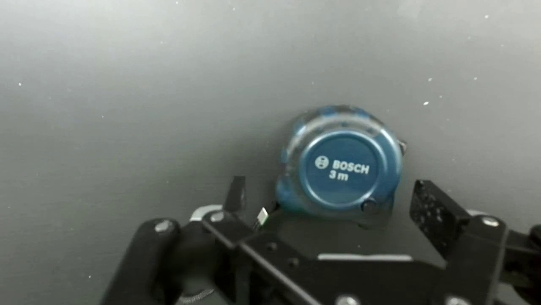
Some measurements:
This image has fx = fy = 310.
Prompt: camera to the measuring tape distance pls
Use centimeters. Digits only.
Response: 15.2

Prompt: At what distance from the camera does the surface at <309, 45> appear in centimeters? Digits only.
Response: 17.2

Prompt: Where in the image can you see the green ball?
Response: green ball not found

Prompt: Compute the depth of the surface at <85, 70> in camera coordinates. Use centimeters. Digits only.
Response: 18.2

